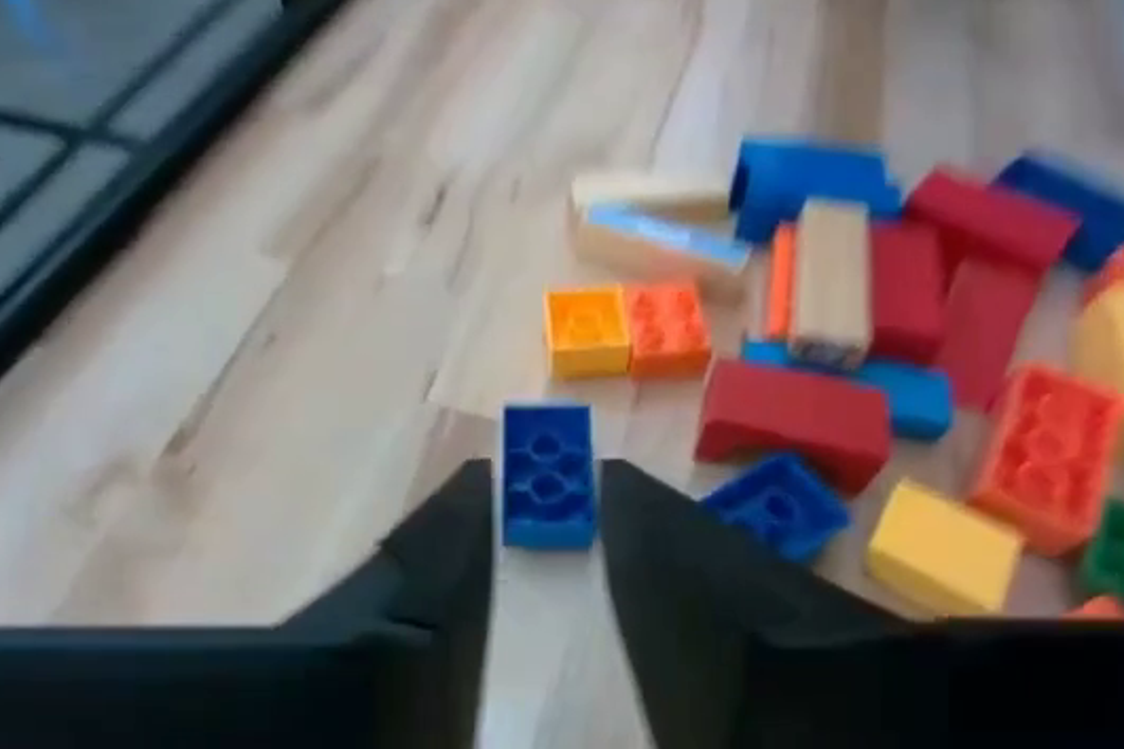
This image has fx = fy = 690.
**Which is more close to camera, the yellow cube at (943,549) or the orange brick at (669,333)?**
The yellow cube

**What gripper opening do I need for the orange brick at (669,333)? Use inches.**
1.2 in

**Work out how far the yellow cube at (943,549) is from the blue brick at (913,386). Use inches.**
2.7 in

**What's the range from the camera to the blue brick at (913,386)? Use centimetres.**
25.9 cm

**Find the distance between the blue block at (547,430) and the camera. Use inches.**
9.9 in

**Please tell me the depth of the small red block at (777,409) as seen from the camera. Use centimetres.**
24.1 cm

